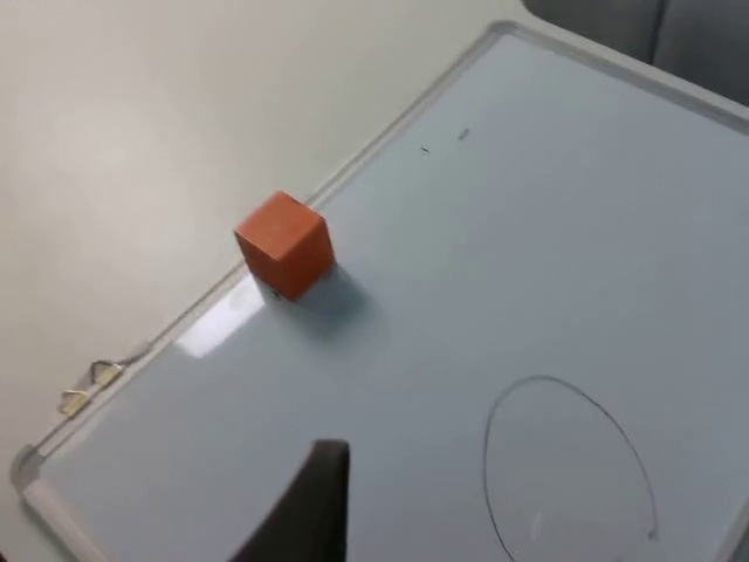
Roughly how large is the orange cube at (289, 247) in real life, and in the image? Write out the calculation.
Actual span ≈ 6.9 cm
Edge pixels: (254, 212), (318, 276)
Span in the image = √((318 − 254)² + (276 − 212)²) = 91 px
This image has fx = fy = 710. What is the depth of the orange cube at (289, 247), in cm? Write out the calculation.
Distance = focal length × actual span ÷ span in the image = 710 × 6.9 ÷ 91 = 53.8 cm
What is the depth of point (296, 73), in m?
0.703
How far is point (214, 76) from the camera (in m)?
0.710
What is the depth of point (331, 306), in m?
0.539
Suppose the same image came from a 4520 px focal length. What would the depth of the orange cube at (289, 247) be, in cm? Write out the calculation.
Distance = focal length × actual span ÷ span in the image = 4520 × 6.9 ÷ 91 = 342.7 cm
